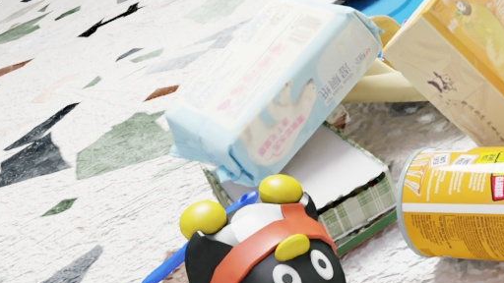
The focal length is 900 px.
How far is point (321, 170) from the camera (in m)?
0.715
